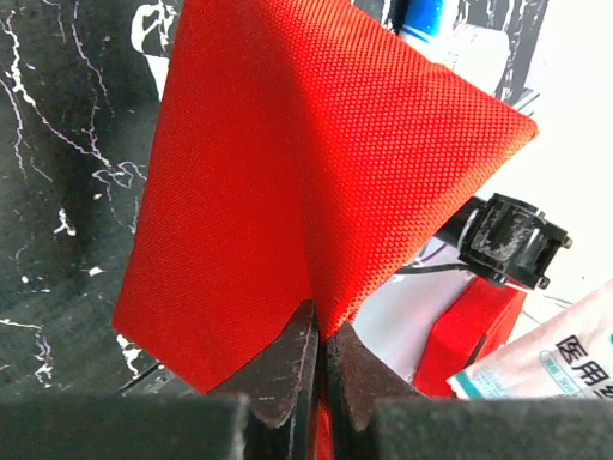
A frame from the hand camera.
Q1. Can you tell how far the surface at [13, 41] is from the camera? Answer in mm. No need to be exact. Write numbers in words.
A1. One hundred seventy-nine millimetres

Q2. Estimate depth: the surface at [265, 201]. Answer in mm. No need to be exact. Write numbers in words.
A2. One hundred fifty millimetres

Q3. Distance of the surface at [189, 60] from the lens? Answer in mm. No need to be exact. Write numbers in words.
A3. One hundred sixty millimetres

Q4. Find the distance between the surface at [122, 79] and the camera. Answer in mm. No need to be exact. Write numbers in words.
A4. Two hundred seventeen millimetres

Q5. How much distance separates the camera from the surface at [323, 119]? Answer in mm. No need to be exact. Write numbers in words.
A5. One hundred eighteen millimetres

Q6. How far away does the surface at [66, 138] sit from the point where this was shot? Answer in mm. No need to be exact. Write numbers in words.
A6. Two hundred nine millimetres

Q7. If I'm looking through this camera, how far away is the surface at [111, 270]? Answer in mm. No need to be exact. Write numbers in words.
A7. Two hundred fifty-eight millimetres

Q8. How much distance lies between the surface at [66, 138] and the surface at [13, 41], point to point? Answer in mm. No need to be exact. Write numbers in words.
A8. Forty-two millimetres

